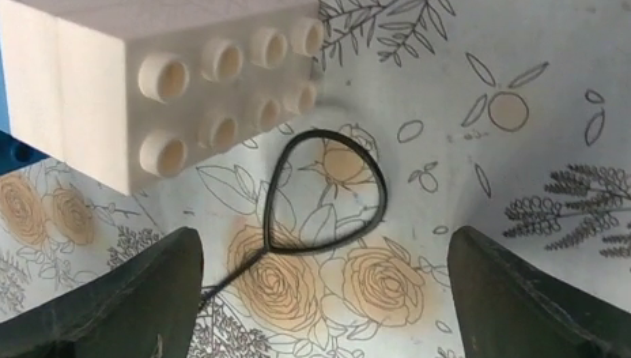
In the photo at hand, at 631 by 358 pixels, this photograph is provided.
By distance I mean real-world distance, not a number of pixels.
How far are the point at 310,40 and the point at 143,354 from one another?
0.082 m

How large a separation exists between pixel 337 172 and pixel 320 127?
14 mm

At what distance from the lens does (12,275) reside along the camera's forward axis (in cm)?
30.2

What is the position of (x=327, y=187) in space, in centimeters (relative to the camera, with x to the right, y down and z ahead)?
(0.3, 0.2, 17.0)

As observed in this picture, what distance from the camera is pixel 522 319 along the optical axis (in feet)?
0.306

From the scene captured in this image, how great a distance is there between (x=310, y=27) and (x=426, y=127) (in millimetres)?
37

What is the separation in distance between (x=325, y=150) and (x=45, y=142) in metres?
0.072

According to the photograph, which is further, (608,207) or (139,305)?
(608,207)

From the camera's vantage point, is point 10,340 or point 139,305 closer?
point 10,340

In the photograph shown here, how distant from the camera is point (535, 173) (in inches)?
5.30

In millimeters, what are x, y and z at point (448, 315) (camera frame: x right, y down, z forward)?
(37, 37, 162)

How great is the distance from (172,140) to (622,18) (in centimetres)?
9.2

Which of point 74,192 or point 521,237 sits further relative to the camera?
point 74,192

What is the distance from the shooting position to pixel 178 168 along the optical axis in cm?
11.9

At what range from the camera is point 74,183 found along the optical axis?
0.242 m

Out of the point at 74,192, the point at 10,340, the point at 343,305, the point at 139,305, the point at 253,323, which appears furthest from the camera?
the point at 74,192

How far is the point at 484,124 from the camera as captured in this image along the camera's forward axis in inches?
5.41

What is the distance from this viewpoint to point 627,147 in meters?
0.122

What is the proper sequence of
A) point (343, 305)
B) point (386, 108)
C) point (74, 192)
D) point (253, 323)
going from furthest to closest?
point (74, 192) → point (253, 323) → point (343, 305) → point (386, 108)

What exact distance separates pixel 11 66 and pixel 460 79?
9.8cm

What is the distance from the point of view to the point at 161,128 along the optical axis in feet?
0.376

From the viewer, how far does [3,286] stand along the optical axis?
0.313 m

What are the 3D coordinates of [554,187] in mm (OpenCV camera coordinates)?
(55, 2, 133)
